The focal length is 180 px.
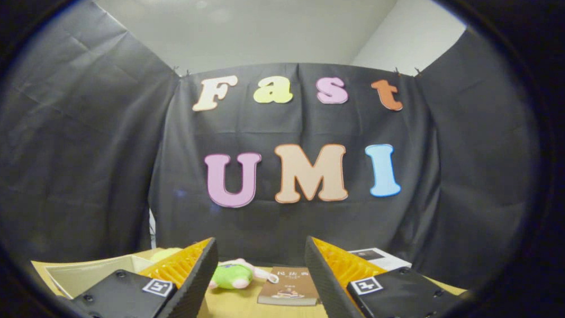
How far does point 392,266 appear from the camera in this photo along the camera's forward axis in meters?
0.393

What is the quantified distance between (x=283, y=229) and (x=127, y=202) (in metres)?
0.837

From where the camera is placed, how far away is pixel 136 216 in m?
0.717

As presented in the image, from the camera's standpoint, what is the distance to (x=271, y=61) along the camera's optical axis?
1.449 metres

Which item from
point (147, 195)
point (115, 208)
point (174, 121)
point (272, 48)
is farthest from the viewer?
point (272, 48)

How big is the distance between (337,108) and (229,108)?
2.104ft

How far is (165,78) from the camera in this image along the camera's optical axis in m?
1.074

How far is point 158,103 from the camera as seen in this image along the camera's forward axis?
1005 millimetres

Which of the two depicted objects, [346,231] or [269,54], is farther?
[269,54]

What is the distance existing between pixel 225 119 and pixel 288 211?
68.9 centimetres

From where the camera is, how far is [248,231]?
2.775ft

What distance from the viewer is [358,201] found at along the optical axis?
865 mm

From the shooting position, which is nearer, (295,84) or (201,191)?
(201,191)

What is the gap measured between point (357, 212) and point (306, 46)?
60.45 inches

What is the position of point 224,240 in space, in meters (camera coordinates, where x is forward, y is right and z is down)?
(0.828, -0.294, 0.476)

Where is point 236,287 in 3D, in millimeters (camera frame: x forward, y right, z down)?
(376, -118, 406)

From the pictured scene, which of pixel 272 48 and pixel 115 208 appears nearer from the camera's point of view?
pixel 115 208

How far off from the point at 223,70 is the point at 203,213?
1131 mm

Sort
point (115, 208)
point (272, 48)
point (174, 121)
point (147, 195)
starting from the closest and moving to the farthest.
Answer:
1. point (115, 208)
2. point (147, 195)
3. point (174, 121)
4. point (272, 48)

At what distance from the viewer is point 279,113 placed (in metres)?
1.015

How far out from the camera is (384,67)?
120.6 centimetres

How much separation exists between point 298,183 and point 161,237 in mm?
861

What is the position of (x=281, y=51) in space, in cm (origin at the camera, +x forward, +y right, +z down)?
(136.7, 1.6, -108.8)
